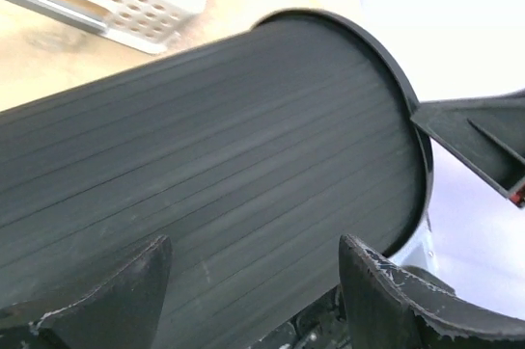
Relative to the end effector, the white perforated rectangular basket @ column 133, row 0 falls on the left.
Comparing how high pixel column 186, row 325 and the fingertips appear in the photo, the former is lower.
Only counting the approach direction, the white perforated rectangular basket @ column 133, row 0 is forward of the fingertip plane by 22.4 cm.
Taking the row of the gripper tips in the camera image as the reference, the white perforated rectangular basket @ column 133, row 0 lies above it.
